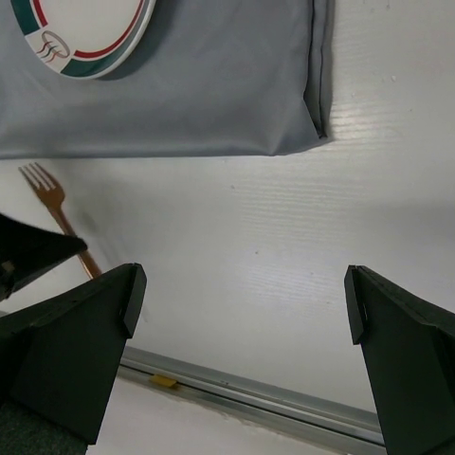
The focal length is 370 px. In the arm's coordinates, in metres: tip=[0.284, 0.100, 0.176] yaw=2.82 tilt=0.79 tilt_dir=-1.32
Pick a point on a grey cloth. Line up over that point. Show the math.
Grey cloth: at (223, 78)
Where the gripper would land: (351, 207)
Offset right in the image ≈ -0.110 m
Offset up in the image ≈ 0.100 m
Image right, in the arm's axes = (cos(yaw), sin(yaw)) = (cos(2.82), sin(2.82)) = (-0.949, 0.316)
Image up, in the arm's axes = (-sin(yaw), cos(yaw)) = (-0.316, -0.949)
Move = offset right · image right + offset up · image up = -0.110 · (-0.949, 0.316) + 0.100 · (-0.316, -0.949) = (0.073, -0.130) m
Target = tip + move = (0.284, 0.100) + (0.073, -0.130) = (0.357, -0.030) m
Distance to move = √(0.073² + (-0.130)²) = 0.149 m
Lined up to begin with (within 0.02 m)? 0.149 ≥ 0.02, so no
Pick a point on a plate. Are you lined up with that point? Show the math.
Plate: at (81, 38)
Where the gripper would land: (351, 207)
Offset right in the image ≈ -0.267 m
Offset up in the image ≈ 0.147 m
Image right, in the arm's axes = (cos(yaw), sin(yaw)) = (cos(2.82), sin(2.82)) = (-0.949, 0.316)
Image up, in the arm's axes = (-sin(yaw), cos(yaw)) = (-0.316, -0.949)
Move = offset right · image right + offset up · image up = -0.267 · (-0.949, 0.316) + 0.147 · (-0.316, -0.949) = (0.207, -0.224) m
Target = tip + move = (0.284, 0.100) + (0.207, -0.224) = (0.491, -0.124) m
Distance to move = √(0.207² + (-0.224)²) = 0.305 m
Lined up (within 0.02 m)? 0.305 ≥ 0.02, so no
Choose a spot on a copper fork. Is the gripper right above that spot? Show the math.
Copper fork: at (44, 184)
Where the gripper would land: (351, 207)
Offset right in the image ≈ -0.375 m
Offset up in the image ≈ -0.004 m
Image right, in the arm's axes = (cos(yaw), sin(yaw)) = (cos(2.82), sin(2.82)) = (-0.949, 0.316)
Image up, in the arm's axes = (-sin(yaw), cos(yaw)) = (-0.316, -0.949)
Move = offset right · image right + offset up · image up = -0.375 · (-0.949, 0.316) + (-0.004) · (-0.316, -0.949) = (0.357, -0.115) m
Target = tip + move = (0.284, 0.100) + (0.357, -0.115) = (0.641, -0.015) m
Distance to move = √(0.357² + (-0.115)²) = 0.375 m
Lined up (within 0.02 m)? 0.375 ≥ 0.02, so no
